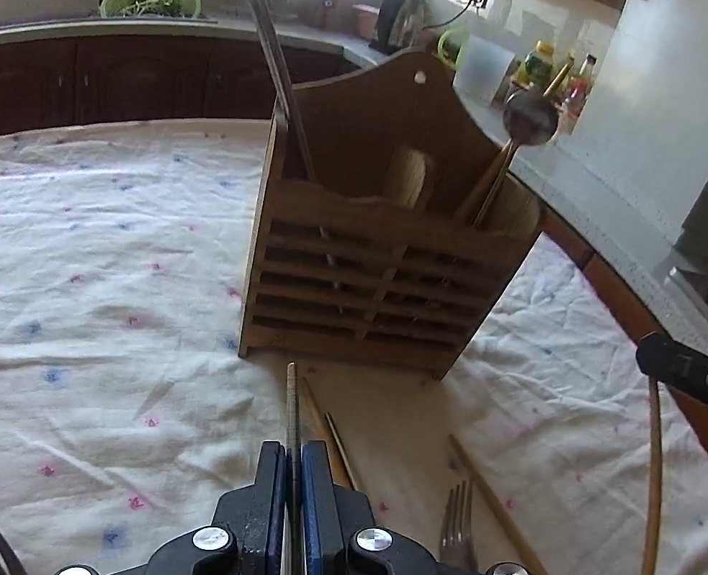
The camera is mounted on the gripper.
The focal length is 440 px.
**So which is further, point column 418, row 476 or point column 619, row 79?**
Point column 619, row 79.

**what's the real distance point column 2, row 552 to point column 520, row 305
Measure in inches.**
Around 17.0 inches, point to point.

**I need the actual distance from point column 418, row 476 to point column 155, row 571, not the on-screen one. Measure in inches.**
Close to 7.6 inches.

